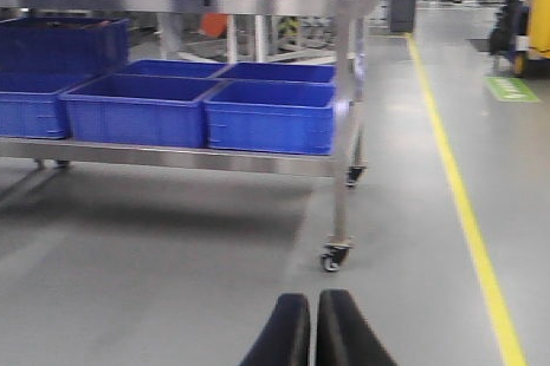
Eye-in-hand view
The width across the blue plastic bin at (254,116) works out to 0.4 meters.
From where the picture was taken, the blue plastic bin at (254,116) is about 1.8 meters away.
